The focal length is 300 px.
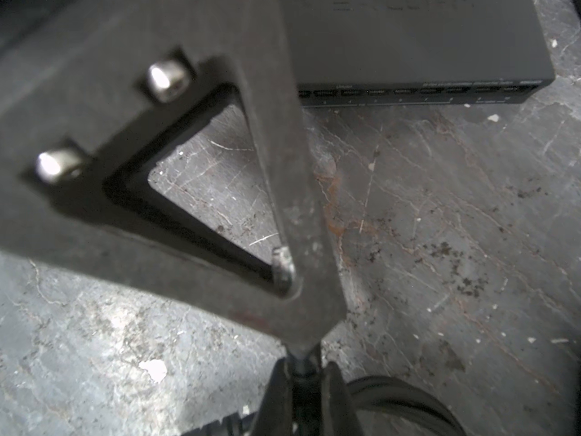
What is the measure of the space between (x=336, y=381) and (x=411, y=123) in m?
0.139

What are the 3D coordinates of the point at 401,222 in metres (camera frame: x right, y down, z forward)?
(0.058, 0.002, 0.155)

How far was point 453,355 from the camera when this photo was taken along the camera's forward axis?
0.454 feet

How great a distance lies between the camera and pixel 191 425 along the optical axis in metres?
0.140

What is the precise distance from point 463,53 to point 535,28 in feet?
0.142

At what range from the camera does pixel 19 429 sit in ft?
0.477

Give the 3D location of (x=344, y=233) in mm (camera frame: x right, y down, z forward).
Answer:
(28, 7, 156)

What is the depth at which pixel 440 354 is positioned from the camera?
0.139m

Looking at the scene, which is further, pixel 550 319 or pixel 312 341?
pixel 550 319

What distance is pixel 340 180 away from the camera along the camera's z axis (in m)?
0.163

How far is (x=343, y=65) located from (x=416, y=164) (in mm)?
64

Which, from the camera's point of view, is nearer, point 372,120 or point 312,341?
point 312,341

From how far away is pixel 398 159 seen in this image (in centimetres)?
16.4

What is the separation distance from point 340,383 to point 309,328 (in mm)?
19

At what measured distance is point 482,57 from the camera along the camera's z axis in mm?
149

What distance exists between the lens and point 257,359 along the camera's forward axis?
0.145 meters
